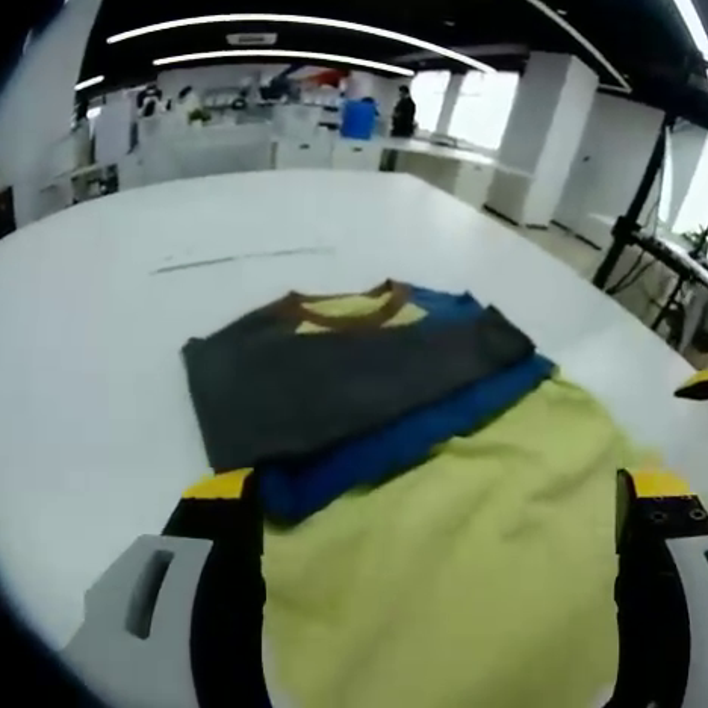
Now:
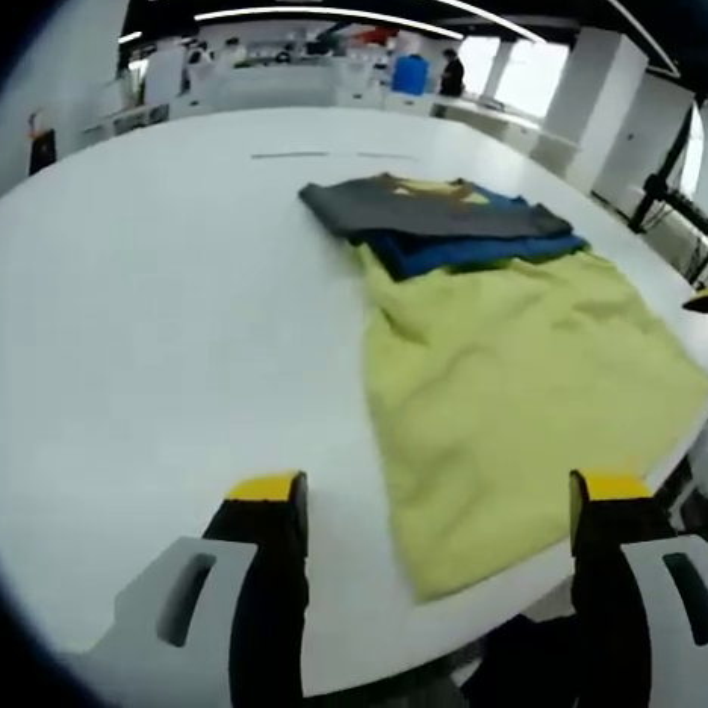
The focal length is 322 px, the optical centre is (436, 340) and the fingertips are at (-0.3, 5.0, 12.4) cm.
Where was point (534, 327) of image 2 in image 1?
[480, 547]
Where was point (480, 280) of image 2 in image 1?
[405, 495]
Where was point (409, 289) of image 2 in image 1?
[307, 537]
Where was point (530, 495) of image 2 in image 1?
out of view
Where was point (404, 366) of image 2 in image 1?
[313, 660]
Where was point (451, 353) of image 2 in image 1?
[370, 630]
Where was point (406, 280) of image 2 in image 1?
[301, 524]
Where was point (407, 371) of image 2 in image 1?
[317, 667]
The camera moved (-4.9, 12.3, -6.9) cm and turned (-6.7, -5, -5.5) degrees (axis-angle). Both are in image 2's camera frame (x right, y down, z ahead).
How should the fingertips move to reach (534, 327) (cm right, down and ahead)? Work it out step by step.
Same point in image 1: (480, 547)
Lens distortion: too large to triangulate
Depth ≈ 24.5 cm
Right of the camera ≈ 7.8 cm
Down from the camera ≈ -1.0 cm
From the fingertips = (right, down, depth) − fingertips = (7.8, -1.0, 24.5) − (-0.3, 5.0, 12.4) = (8.1, -6.0, 12.1) cm
Between the fingers? no
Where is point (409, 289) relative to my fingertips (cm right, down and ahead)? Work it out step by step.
Same point in image 1: (307, 537)
Lens distortion: too large to triangulate
Depth ≈ 22.3 cm
Right of the camera = (x − centre x) × depth / focal length = (409 − 436) × 22.3 / 322 = -1.9 cm
Down from the camera = (y − centre y) × depth / focal length = (289 − 340) × 22.3 / 322 = -3.5 cm
From the fingertips = (right, down, depth) − fingertips = (-1.9, -3.5, 22.3) − (-0.3, 5.0, 12.4) = (-1.6, -8.5, 9.9) cm
Between the fingers? no
